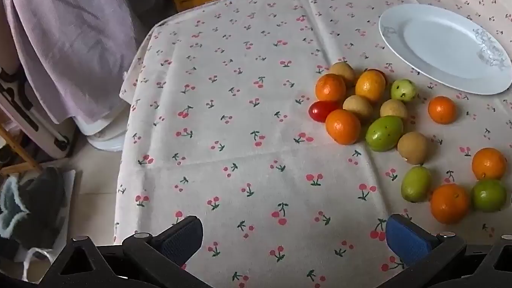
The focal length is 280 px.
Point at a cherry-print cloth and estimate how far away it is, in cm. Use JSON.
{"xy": [223, 143], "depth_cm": 25.7}
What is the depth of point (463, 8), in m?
0.411
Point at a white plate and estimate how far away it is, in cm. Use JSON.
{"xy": [445, 46], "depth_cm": 33.3}
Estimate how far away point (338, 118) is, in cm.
23.4
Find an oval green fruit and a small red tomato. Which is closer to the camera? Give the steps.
Oval green fruit: at (384, 133), depth ≈ 23.0 cm
Small red tomato: at (320, 109), depth ≈ 25.7 cm
Comparison: 23.0 < 25.7
Closer to the camera: oval green fruit
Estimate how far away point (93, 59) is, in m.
0.456
